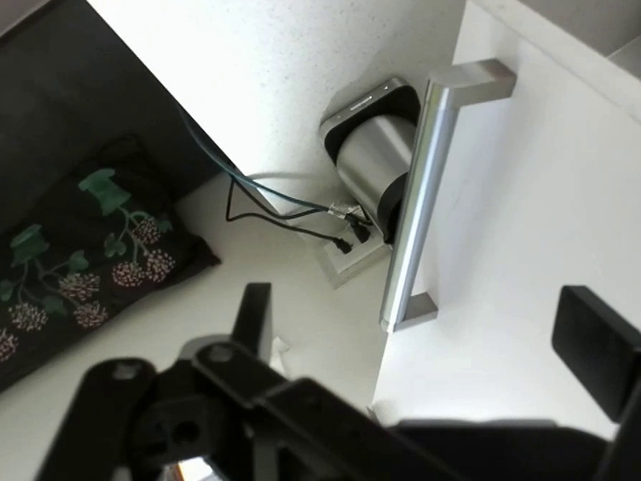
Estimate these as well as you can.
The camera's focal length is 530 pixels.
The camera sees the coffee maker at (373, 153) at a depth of 82 cm.
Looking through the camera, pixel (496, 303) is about 28 cm away.
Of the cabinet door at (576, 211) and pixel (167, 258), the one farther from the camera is pixel (167, 258).
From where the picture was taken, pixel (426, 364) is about 38 cm away.
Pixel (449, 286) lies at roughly 32 cm from the camera.
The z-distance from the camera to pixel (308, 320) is 102 cm.
